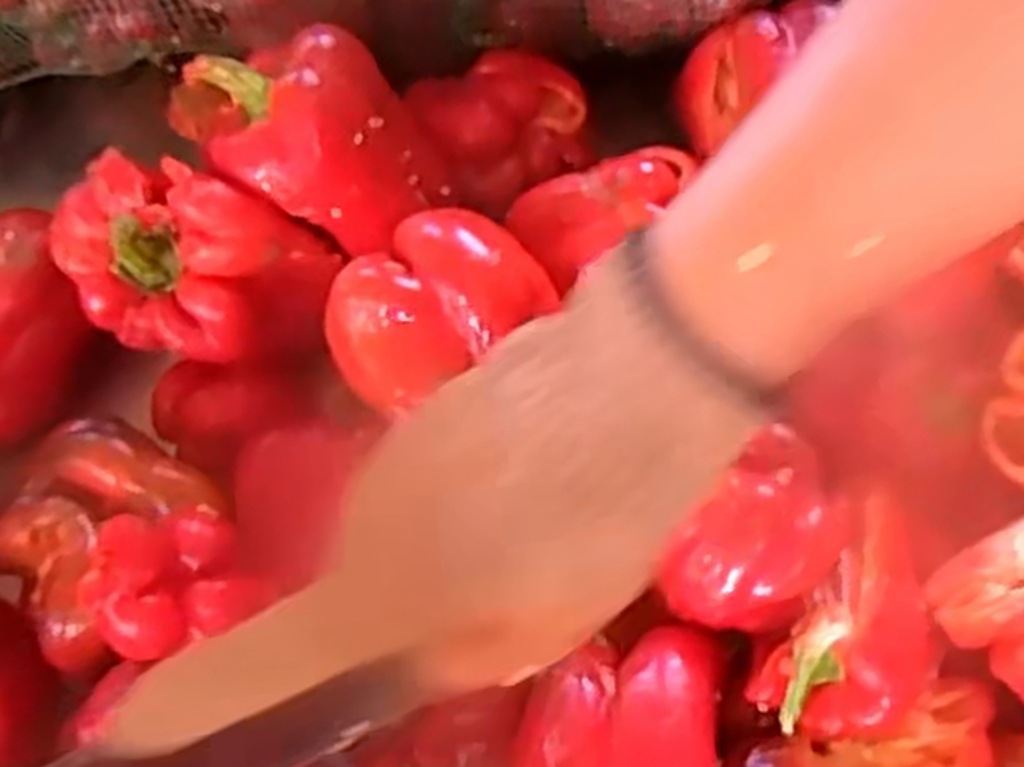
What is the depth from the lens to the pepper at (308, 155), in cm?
53.6
